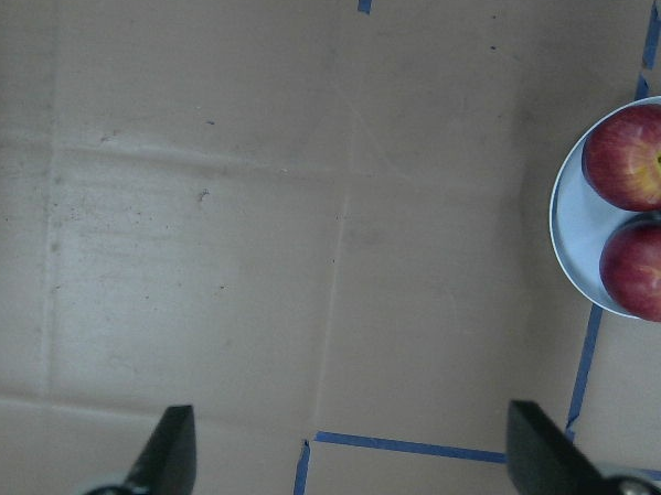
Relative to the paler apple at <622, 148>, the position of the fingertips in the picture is lower.
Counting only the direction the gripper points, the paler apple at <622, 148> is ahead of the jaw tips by 210 mm.
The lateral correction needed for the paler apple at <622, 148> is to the right.
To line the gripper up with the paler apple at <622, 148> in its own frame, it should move 206 mm right and 93 mm up.
